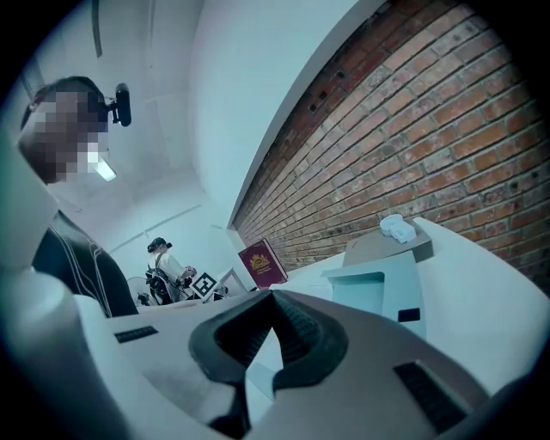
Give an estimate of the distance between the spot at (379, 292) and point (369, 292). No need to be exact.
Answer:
roughly 0.02 m
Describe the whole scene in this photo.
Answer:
A wide-angle view from a gripper shows a white table beside a red brick wall, with a dark red booklet, a light blue tray and a box with a crumpled white item on top. A person in dark clothing stands on the left with their face blurred out, and another person is further back in the white room.
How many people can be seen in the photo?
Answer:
Two people
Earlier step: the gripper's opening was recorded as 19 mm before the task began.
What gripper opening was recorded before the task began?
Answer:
19 mm
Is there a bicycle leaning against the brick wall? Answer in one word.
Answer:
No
